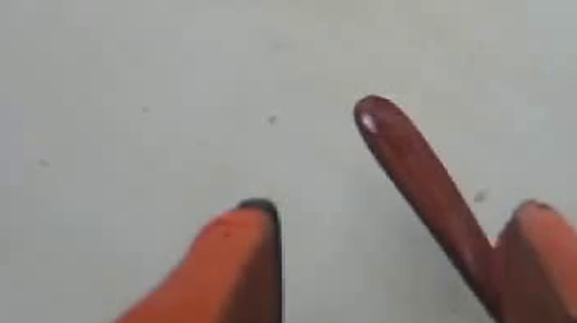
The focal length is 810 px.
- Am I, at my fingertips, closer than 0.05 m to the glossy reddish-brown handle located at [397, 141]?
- no
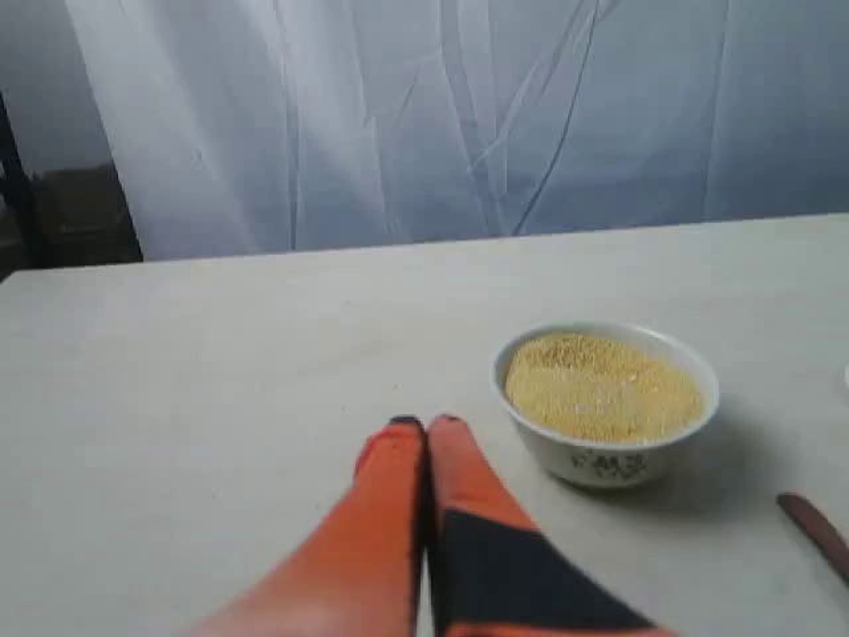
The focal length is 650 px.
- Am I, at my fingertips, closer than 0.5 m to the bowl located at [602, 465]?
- yes
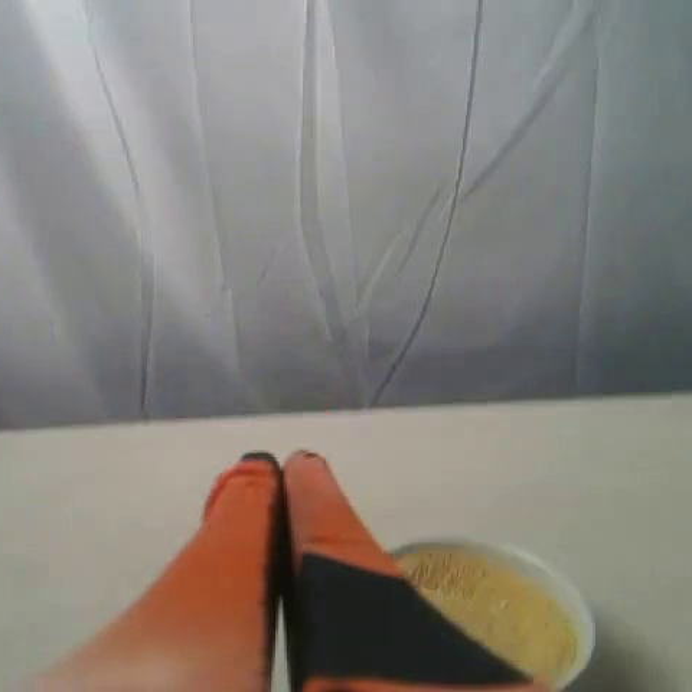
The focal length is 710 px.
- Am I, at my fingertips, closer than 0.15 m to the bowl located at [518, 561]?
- no
